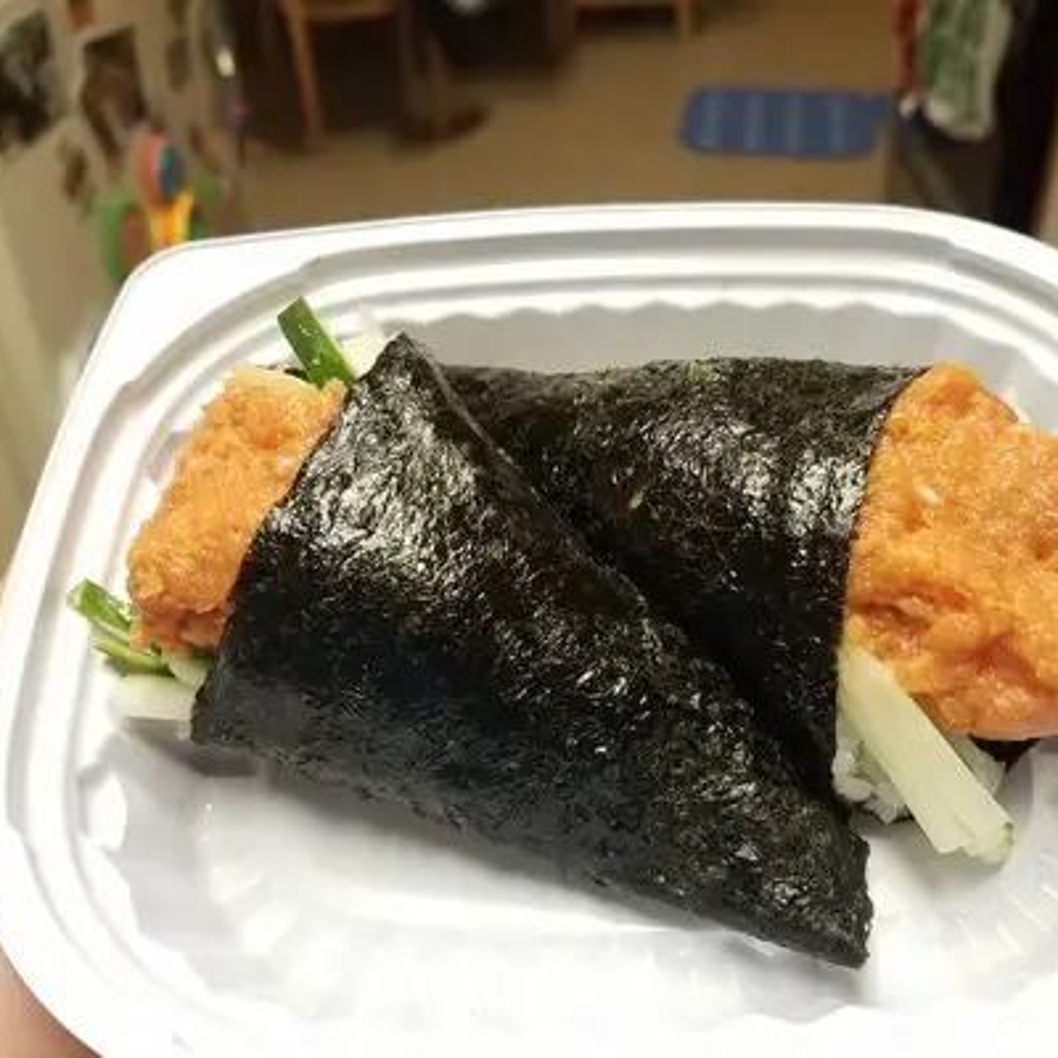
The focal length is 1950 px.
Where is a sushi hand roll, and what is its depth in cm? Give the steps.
Pixel: (474, 657)
Endpoints: (183, 456), (866, 927)
Span in the image = √((866 − 183)² + (927 − 456)²) = 830 px
Actual span ≈ 11.7 cm
Distance = focal length × actual span / span in the image = 1950 × 11.7 / 830 = 27.5 cm
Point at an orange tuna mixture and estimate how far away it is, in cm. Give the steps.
Pixel: (982, 567)
Endpoints: (929, 371), (1030, 736)
Span in the image = √((1030 − 929)² + (736 − 371)²) = 379 px
Actual span ≈ 5.2 cm
Distance = focal length × actual span / span in the image = 1950 × 5.2 / 379 = 26.8 cm
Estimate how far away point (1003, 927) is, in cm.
27.7
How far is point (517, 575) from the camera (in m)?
0.274
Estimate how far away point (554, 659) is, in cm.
27.1
